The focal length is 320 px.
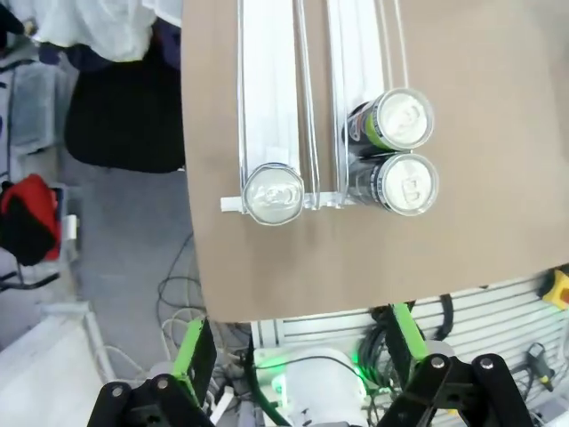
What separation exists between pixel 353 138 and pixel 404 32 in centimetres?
20.7

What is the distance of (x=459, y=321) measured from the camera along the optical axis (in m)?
0.606

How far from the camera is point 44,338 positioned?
3.620 feet

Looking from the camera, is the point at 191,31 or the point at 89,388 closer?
the point at 191,31

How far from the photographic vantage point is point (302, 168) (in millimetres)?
395

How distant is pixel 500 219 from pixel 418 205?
0.883 feet

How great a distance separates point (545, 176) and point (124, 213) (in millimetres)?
1439

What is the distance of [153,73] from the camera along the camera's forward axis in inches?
31.14

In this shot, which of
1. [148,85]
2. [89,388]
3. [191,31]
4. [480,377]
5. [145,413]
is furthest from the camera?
[89,388]

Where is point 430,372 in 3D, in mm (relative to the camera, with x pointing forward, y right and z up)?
(92, 46, -47)

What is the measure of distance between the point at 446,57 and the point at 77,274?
1.627 meters

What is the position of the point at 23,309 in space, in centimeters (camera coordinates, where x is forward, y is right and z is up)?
(131.7, -149.7, -44.2)

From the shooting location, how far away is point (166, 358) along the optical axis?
1.389 m

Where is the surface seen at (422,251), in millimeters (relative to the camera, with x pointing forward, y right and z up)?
(428, 186, -30)

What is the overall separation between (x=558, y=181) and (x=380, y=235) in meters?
0.368

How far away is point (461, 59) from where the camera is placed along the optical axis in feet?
1.256

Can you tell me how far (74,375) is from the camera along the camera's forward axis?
3.731 ft

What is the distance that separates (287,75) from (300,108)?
0.149 ft

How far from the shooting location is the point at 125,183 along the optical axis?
1256 mm

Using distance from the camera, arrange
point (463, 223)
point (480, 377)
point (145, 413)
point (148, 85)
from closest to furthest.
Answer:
point (480, 377)
point (145, 413)
point (463, 223)
point (148, 85)

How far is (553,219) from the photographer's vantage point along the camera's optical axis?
436 millimetres

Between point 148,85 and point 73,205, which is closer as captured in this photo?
point 148,85

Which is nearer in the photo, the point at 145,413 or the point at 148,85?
the point at 145,413
